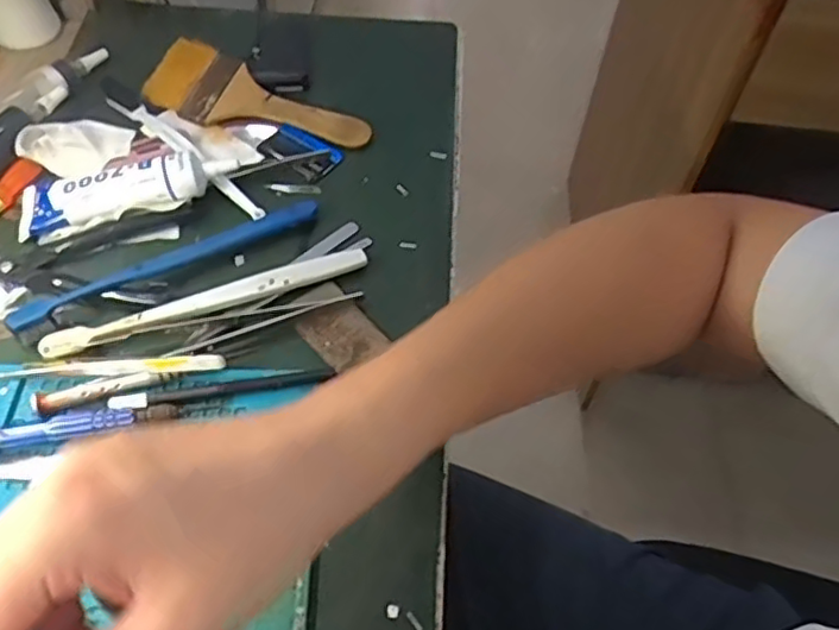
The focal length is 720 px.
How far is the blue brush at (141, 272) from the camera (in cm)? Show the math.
Edges: (9, 330), (315, 202)
Actual size across the view ≈ 19.7 cm
Apparent size = √((315 − 9)² + (330 − 202)²) = 332 px
Depth = focal length × actual size / apparent size = 720 × 19.7 / 332 = 42.7 cm
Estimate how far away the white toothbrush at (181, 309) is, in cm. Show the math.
Edges: (37, 351), (367, 255)
Actual size across the view ≈ 19.8 cm
Apparent size = √((367 − 37)² + (351 − 255)²) = 344 px
Depth = focal length × actual size / apparent size = 720 × 19.8 / 344 = 41.4 cm
